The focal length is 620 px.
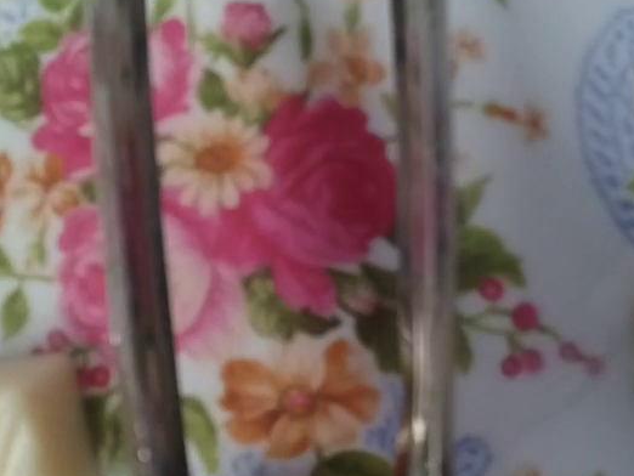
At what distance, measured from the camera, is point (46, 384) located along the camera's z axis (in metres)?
0.090

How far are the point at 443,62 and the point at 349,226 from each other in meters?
0.029

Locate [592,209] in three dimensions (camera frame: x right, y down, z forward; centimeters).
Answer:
(4.3, -0.5, 9.3)

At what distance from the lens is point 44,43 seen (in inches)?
3.84

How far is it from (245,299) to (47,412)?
3.6 centimetres

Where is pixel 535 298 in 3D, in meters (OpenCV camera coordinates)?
(0.034, 0.009, 0.094)

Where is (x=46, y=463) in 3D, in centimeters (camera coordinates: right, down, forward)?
(-4.1, 3.4, 8.5)

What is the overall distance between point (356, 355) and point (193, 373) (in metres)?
0.026

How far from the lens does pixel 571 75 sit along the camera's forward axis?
0.305 ft

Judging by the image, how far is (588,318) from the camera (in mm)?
93

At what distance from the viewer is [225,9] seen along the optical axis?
96mm

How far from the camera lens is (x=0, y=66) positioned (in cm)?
9.8

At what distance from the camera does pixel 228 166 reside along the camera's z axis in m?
0.096

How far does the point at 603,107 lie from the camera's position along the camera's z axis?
0.093 metres

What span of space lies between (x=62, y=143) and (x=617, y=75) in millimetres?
91

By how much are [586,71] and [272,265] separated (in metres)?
0.058

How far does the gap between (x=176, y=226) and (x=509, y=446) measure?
0.064m

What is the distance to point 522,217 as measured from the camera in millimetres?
94
